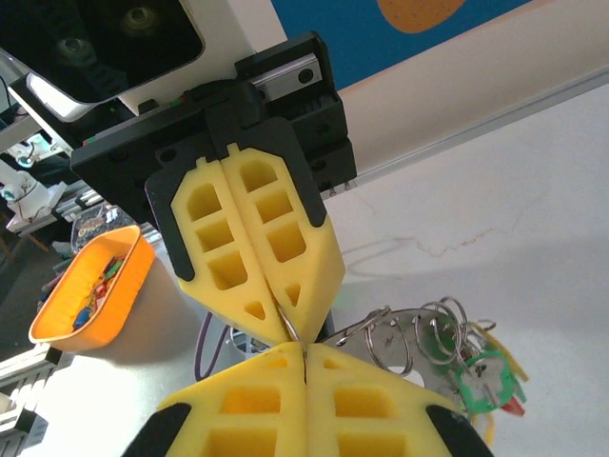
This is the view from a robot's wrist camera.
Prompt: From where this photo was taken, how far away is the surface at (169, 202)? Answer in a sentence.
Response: The camera is separated from the surface at (169, 202) by 0.118 m.

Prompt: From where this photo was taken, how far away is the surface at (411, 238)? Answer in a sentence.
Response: The z-distance from the camera to the surface at (411, 238) is 0.526 m.

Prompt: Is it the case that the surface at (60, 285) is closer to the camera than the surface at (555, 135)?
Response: No

